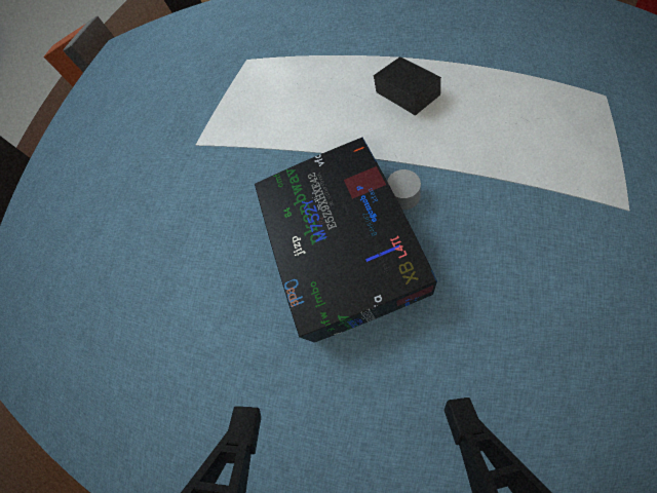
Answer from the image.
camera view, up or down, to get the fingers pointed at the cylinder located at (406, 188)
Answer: up
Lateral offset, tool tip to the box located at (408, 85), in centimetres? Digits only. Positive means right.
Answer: +9.6
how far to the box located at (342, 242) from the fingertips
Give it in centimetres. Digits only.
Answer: 20.2
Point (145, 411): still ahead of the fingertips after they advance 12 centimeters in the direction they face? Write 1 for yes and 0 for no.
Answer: 1
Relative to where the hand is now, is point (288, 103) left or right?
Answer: left
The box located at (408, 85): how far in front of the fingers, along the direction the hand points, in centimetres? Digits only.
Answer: 34.8
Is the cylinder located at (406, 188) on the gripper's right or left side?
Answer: right
